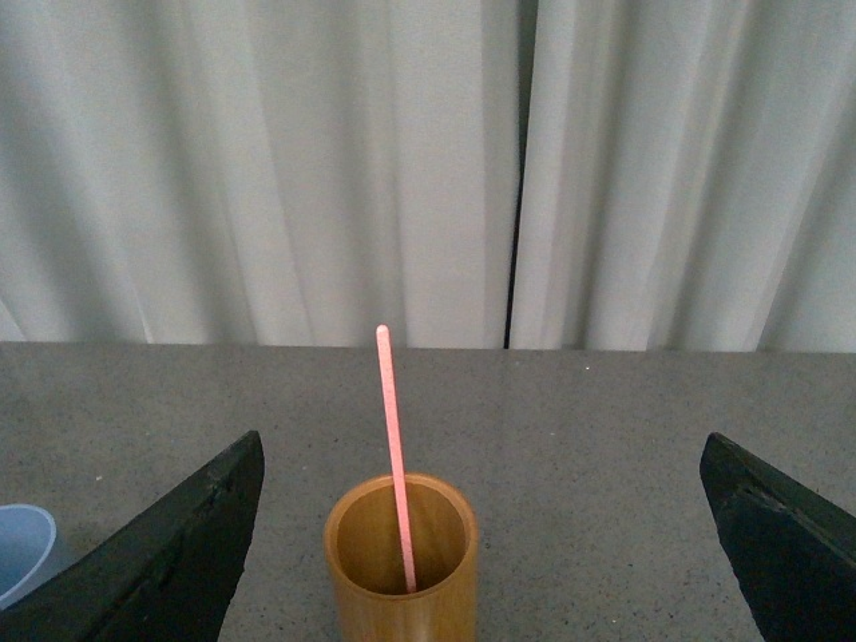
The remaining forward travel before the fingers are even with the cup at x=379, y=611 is 7.3 cm.
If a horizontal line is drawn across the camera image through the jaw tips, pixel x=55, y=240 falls above it.
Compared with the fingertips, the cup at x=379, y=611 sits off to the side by 3.1 cm left.
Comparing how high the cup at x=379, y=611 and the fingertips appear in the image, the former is lower.
